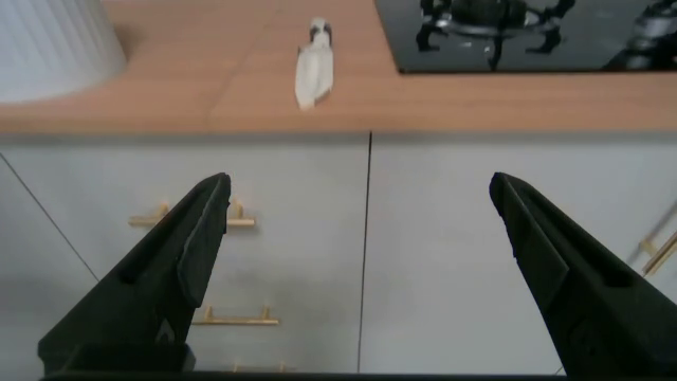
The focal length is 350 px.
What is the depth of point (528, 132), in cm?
34.3
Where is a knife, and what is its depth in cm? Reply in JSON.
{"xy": [315, 69], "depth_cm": 34.0}
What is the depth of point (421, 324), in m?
0.67
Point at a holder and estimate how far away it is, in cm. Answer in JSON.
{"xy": [53, 47], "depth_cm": 33.7}
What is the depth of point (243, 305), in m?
0.61
